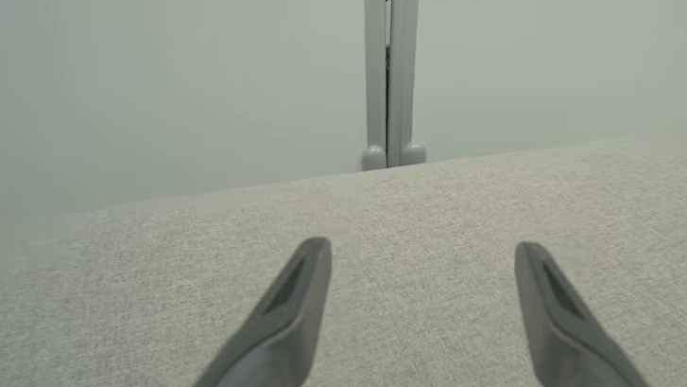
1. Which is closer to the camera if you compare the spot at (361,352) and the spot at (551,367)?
The spot at (551,367)
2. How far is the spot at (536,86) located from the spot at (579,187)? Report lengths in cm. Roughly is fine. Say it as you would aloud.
Forty-nine centimetres
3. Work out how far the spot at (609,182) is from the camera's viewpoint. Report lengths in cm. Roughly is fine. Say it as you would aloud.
Thirty-three centimetres
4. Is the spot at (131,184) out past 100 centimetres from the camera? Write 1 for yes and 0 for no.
0
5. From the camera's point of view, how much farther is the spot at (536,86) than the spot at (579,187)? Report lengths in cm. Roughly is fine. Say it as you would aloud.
Forty-three centimetres
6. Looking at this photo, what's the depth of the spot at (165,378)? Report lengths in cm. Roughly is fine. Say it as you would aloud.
Nineteen centimetres
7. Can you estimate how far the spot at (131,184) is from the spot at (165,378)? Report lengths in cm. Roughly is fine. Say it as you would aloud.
Fifty-five centimetres
